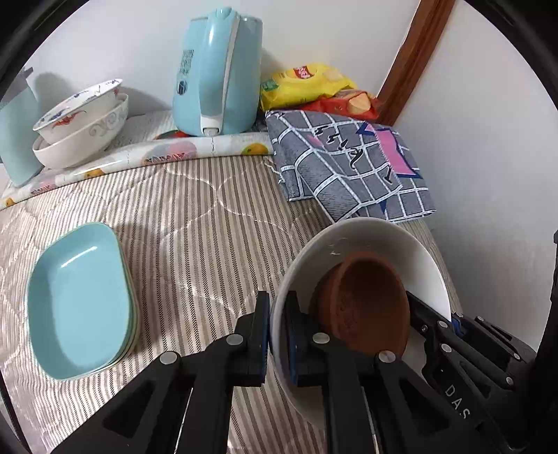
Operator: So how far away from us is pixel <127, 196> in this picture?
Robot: Roughly 222 millimeters from the viewpoint.
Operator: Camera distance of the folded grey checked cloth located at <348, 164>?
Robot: Depth: 276 millimeters.
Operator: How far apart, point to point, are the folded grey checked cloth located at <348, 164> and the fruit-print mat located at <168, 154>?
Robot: Looks like 249 millimeters.
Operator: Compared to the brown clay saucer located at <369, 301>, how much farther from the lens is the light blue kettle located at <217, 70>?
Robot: 40 millimeters behind.
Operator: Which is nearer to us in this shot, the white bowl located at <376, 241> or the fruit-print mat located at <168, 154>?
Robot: I'd say the white bowl.
